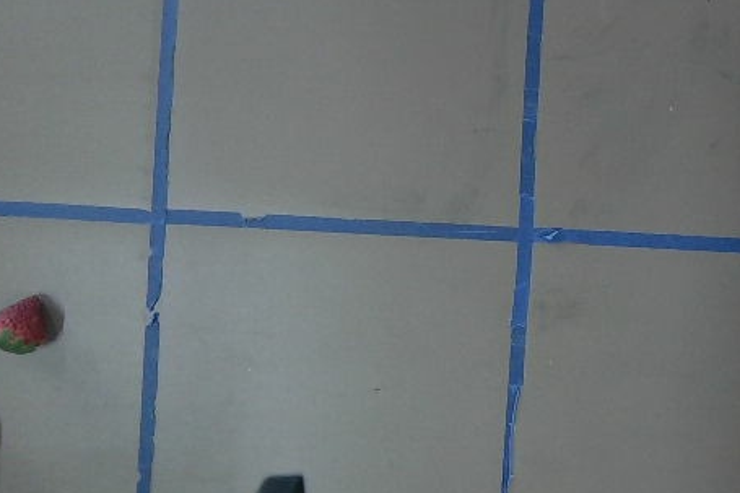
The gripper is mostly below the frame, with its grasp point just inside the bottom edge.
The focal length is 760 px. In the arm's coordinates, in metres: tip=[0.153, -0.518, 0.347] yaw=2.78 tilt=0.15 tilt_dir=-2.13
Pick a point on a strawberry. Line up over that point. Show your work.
Strawberry: at (18, 327)
Where the gripper would land: (483, 327)
Gap right in the image ~ -0.292 m
Gap up in the image ~ 0.011 m
Image right, in the arm's axes = (cos(yaw), sin(yaw)) = (cos(2.78), sin(2.78)) = (-0.935, 0.354)
Image up, in the arm's axes = (-sin(yaw), cos(yaw)) = (-0.354, -0.935)
Move = gap right * image right + gap up * image up = -0.292 * (-0.935, 0.354) + 0.011 * (-0.354, -0.935) = (0.269, -0.114) m
Target = tip + move = (0.153, -0.518) + (0.269, -0.114) = (0.422, -0.632) m
Distance to move = sqrt(0.269**2 + (-0.114)**2) = 0.292 m
Lined up to begin with (within 0.02 m)? 0.292 >= 0.02, so no
